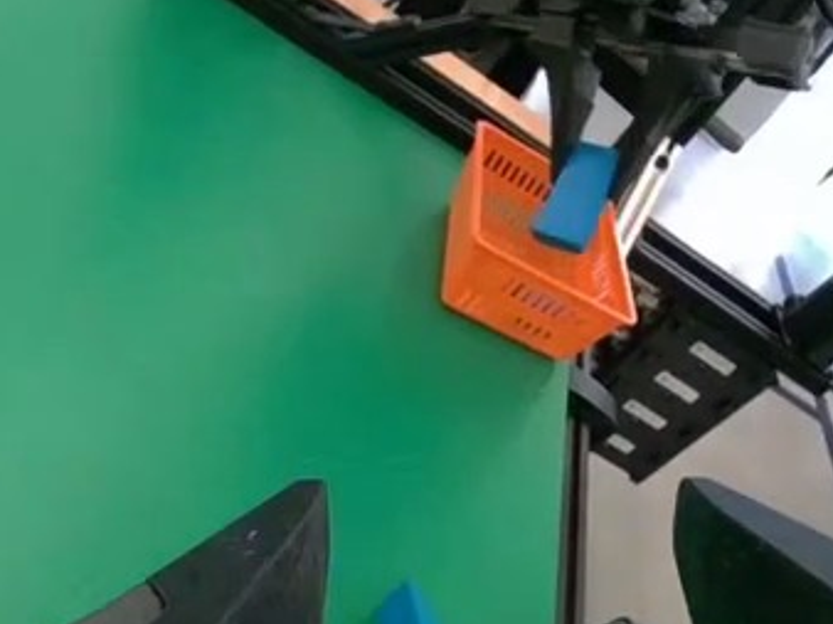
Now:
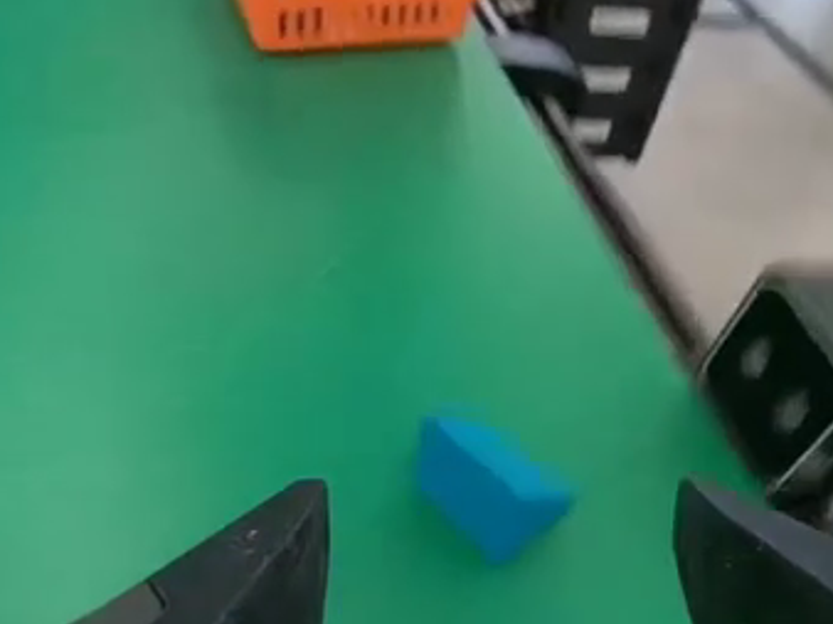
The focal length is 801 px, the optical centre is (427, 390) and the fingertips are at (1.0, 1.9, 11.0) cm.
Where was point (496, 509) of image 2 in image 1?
out of view
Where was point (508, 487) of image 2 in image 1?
out of view
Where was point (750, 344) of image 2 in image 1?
out of view
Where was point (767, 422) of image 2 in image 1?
out of view
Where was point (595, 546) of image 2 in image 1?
out of view
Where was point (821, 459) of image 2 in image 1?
out of view
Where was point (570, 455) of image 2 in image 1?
out of view
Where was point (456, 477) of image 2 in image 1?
[398, 615]
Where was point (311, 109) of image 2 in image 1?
[446, 356]
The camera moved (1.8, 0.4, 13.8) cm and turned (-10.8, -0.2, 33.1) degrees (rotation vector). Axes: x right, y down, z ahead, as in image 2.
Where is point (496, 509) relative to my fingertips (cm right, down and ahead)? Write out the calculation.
Same point in image 1: out of view, so can't triangulate
Depth ≈ 18.0 cm
Right of the camera = (x - centre x) × depth / focal length = (496 - 427) × 18.0 / 801 = 1.6 cm
Down from the camera = (y - centre y) × depth / focal length = (509 - 390) × 18.0 / 801 = 2.7 cm
From the fingertips = (right, down, depth) - fingertips = (1.6, 2.7, 18.0) - (1.0, 1.9, 11.0) = (0.6, 0.8, 7.0) cm
Is that point where the fingertips would close? no
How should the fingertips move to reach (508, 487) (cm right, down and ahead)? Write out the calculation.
Same point in image 1: out of view, so can't triangulate
Depth ≈ 17.5 cm
Right of the camera = (x - centre x) × depth / focal length = (508 - 427) × 17.5 / 801 = 1.8 cm
Down from the camera = (y - centre y) × depth / focal length = (487 - 390) × 17.5 / 801 = 2.1 cm
From the fingertips = (right, down, depth) - fingertips = (1.8, 2.1, 17.5) - (1.0, 1.9, 11.0) = (0.8, 0.2, 6.5) cm
Is that point where the fingertips would close? no
